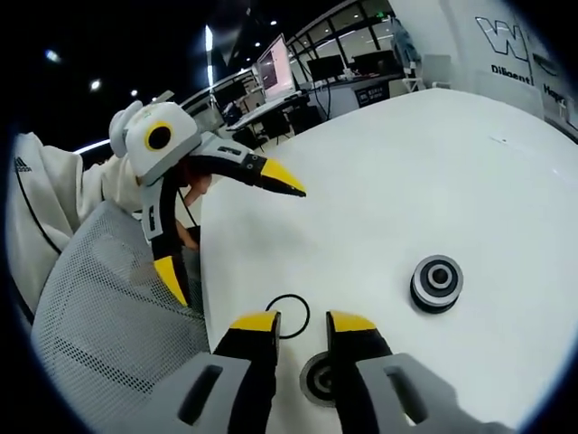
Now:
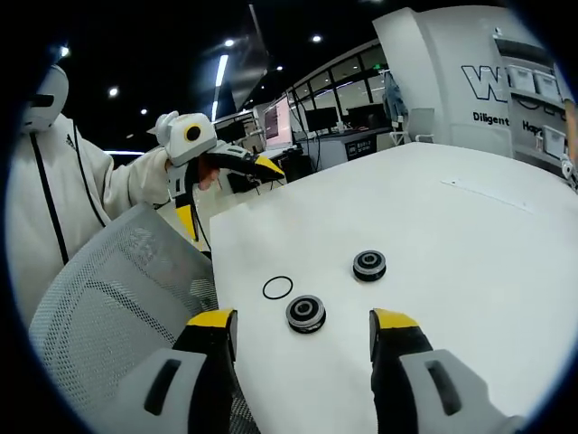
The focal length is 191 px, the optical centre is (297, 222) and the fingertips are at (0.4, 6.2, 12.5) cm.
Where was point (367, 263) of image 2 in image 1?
[437, 284]
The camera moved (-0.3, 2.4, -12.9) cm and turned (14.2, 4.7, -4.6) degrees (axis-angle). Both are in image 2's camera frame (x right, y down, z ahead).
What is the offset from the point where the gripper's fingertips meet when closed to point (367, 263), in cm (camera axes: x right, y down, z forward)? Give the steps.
In image 1: (437, 284)
Lens distortion: too large to triangulate
Depth ~ 22.1 cm
Right of the camera ~ 8.5 cm
Down from the camera ~ 5.1 cm
From the fingertips = (right, down, depth) - fingertips = (8.5, 5.1, 22.1) - (0.4, 6.2, 12.5) = (8.1, -1.1, 9.6) cm
Is that point where the fingertips would close? no
